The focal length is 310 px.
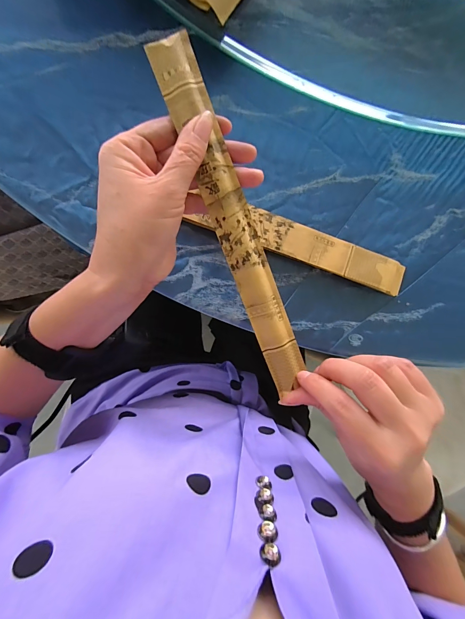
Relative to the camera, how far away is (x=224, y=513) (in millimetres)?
191

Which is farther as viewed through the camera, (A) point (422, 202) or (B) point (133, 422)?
(A) point (422, 202)

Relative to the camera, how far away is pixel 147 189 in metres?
0.19

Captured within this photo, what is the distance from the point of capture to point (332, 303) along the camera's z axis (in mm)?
311

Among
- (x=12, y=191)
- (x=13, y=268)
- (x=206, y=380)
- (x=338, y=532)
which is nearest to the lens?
(x=338, y=532)

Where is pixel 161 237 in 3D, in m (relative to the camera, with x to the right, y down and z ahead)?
(-0.045, -0.046, 0.199)

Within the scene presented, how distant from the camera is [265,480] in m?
0.23

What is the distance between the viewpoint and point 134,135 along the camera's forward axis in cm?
20.0

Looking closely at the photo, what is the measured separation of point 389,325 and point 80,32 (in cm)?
40.2

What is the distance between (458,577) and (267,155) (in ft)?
1.47

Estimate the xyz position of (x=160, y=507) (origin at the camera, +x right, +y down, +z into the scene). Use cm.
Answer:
(-4.1, 11.3, 17.9)

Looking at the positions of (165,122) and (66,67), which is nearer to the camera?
(165,122)

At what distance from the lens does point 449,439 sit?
0.69 meters

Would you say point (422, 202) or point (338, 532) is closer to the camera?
point (338, 532)

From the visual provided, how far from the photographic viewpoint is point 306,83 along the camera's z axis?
272 millimetres

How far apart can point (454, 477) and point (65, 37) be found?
96.3 cm

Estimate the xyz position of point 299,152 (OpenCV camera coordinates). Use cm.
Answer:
(6.7, -15.6, 31.1)

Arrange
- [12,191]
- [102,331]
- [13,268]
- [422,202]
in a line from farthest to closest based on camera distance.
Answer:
1. [13,268]
2. [422,202]
3. [12,191]
4. [102,331]

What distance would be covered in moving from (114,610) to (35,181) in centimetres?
30.6

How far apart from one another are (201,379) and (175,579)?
26.0 centimetres

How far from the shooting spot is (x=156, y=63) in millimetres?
204

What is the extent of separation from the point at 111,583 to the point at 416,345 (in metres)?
0.31

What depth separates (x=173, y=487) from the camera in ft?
0.63
